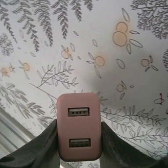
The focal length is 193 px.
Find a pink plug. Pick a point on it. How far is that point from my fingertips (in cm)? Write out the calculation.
Where the fingertips would meet: pixel (80, 125), depth ≈ 14.9 cm
Pink plug: pixel (80, 126), depth ≈ 12.0 cm
Ahead = object depth − fingertip depth = 12.0 − 14.9 = -2.9 cm
Right of the fingertips ≈ 0.0 cm
Down from the fingertips ≈ -0.3 cm
Total distance = √(ahead² + right² + down²) = √((-2.9)² + 0.0² + (-0.3)²) = 2.9 cm
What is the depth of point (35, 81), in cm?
20.4
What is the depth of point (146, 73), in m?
0.14
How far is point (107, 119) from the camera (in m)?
0.17
